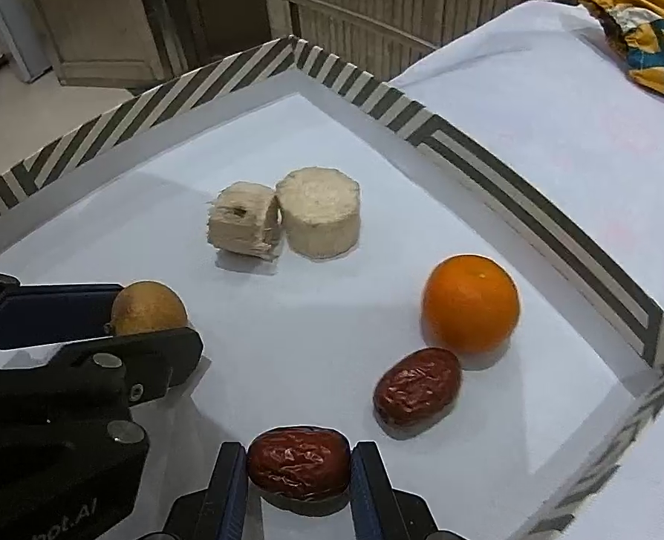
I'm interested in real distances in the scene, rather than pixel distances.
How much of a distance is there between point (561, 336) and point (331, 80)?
0.152 meters

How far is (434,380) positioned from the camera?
125 millimetres

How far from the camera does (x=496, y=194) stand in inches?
6.33

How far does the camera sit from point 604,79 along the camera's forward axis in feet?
0.897

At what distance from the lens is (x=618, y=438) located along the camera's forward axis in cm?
10.9

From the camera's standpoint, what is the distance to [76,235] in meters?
0.184

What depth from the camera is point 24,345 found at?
11.3cm

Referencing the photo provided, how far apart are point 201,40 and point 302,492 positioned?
6.409 ft

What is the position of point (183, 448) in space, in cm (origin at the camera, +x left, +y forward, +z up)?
(4.6, 12.9, -5.5)

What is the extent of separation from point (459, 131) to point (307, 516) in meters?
0.142

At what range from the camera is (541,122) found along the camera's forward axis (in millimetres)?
230

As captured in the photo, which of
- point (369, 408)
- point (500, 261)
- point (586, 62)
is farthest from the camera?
point (586, 62)

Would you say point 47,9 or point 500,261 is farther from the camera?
point 47,9

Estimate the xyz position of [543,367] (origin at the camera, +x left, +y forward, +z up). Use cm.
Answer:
(-7.3, 14.3, -3.1)

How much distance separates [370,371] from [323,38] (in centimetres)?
96.7

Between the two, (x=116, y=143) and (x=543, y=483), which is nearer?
(x=543, y=483)

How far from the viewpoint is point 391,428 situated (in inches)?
5.22

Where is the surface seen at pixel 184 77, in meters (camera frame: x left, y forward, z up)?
(0.066, 0.195, 0.093)

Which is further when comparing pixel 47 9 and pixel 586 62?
pixel 47 9

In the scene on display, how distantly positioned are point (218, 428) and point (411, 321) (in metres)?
0.073

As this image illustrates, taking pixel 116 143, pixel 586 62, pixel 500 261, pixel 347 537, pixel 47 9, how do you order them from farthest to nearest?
1. pixel 47 9
2. pixel 586 62
3. pixel 116 143
4. pixel 500 261
5. pixel 347 537

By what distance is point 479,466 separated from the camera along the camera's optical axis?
0.408 ft

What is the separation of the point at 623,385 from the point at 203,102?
21.9 centimetres
